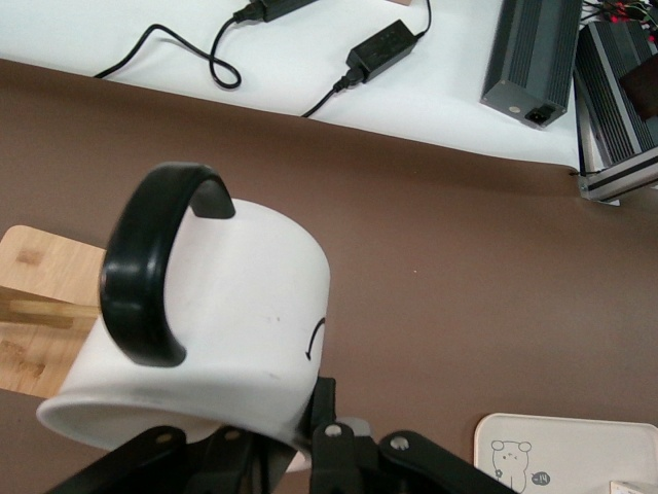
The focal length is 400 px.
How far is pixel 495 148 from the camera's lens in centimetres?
63.0

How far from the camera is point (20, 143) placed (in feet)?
1.484

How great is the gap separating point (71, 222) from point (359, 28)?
0.489 metres

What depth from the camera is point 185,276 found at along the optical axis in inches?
5.03

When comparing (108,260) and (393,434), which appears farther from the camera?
(393,434)

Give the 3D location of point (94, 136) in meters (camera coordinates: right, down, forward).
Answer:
(-0.286, -0.138, 0.474)

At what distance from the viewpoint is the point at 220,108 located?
1.706 ft

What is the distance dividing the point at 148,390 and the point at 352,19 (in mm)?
648

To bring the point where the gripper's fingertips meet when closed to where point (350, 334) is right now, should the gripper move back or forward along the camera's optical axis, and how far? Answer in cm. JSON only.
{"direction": "forward", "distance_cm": 33.3}

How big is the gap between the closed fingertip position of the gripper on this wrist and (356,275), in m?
0.356

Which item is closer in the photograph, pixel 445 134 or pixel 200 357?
pixel 200 357

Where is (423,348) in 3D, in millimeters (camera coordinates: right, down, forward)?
(118, 126, 518)

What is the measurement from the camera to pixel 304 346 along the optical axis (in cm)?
14.2

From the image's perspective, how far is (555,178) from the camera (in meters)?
0.632

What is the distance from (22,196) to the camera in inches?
17.36

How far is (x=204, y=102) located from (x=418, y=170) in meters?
0.307

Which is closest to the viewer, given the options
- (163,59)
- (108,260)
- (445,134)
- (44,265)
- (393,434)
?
(108,260)

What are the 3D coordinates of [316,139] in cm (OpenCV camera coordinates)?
(-2.2, -15.3, 54.4)

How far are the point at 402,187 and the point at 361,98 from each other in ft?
0.497

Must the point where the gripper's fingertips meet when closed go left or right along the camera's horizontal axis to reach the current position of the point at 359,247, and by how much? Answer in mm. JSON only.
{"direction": "right", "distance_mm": 46}

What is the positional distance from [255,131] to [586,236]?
1.738 feet

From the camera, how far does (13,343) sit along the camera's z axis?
40.1 centimetres

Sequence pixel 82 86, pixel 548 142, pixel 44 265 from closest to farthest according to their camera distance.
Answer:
pixel 44 265, pixel 82 86, pixel 548 142

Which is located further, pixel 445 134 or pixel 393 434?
pixel 445 134

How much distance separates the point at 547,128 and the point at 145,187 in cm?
72.1

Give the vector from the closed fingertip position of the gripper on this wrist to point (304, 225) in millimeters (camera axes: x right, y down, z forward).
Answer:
(-25, -95, 350)

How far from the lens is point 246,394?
11.8 centimetres
